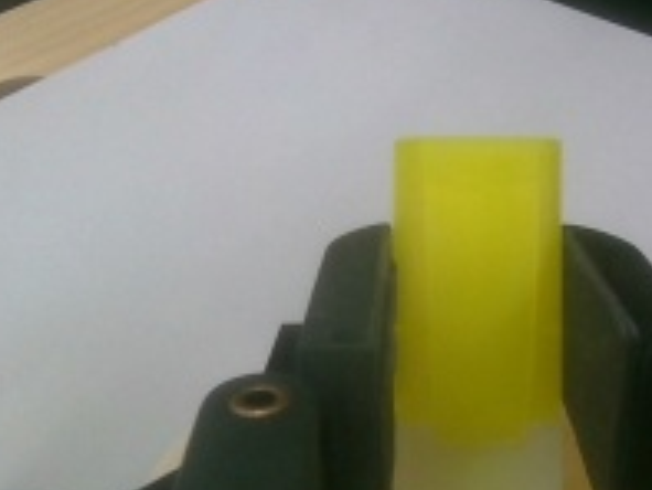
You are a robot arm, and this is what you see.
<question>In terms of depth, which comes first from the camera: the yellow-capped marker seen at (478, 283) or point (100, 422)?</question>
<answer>yellow-capped marker seen at (478, 283)</answer>
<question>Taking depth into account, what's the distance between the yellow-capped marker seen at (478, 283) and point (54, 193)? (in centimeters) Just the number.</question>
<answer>25.2</answer>
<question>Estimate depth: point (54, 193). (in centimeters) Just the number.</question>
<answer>30.0</answer>
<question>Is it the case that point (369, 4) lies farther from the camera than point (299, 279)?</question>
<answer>yes</answer>
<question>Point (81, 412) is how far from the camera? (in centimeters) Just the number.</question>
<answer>22.9</answer>
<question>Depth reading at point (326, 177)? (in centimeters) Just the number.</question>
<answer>30.8</answer>
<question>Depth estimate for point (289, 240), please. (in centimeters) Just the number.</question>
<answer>28.3</answer>
